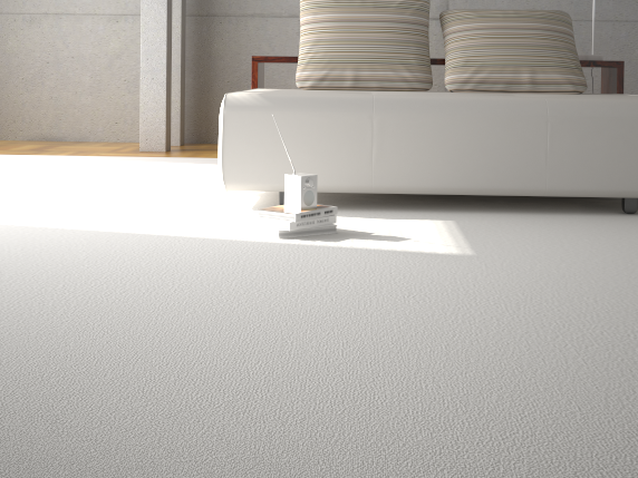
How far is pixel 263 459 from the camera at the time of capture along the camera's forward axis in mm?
1648

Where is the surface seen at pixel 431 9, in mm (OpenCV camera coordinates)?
(947, -1928, 8135)

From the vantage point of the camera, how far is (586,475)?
1596mm

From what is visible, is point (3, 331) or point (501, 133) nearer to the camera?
point (3, 331)

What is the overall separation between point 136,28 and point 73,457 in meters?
7.05

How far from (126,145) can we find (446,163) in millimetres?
4323

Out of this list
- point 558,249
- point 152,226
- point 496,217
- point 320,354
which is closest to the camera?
point 320,354

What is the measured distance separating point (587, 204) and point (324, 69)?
1.69m

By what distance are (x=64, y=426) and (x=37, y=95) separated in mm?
7068

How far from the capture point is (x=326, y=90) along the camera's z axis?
5442 mm

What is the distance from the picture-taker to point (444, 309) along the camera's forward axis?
2655 mm

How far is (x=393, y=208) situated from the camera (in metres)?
4.54

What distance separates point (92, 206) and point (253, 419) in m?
2.86

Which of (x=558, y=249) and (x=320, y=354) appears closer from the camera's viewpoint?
(x=320, y=354)

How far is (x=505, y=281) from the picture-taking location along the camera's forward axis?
3009 millimetres

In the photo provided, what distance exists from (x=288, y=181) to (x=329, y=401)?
76.8 inches

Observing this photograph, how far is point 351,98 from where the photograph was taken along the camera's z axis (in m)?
4.38

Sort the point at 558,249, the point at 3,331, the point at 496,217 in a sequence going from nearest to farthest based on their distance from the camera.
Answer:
the point at 3,331
the point at 558,249
the point at 496,217

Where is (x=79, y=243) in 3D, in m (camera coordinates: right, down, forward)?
(-0.85, 0.01, 3.56)

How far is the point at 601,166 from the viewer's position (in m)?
4.34

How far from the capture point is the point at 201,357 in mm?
2201

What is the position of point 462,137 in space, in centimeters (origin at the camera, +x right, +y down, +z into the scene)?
(64, -45, 434)

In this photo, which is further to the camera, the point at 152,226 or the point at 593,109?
the point at 593,109
